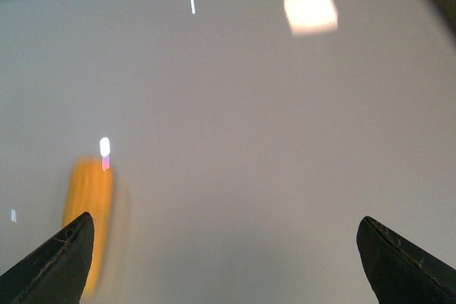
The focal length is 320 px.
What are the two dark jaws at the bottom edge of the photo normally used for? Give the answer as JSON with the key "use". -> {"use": "grasping and holding objects"}
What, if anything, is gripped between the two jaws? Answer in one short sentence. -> Nothing is gripped between the two jaws.
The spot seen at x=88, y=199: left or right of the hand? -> Left
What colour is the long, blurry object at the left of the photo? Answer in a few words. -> Orange
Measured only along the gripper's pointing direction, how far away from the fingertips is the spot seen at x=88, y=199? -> Approx. 0.174 m
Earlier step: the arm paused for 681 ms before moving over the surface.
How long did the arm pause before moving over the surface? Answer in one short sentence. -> The arm paused for 681 ms.
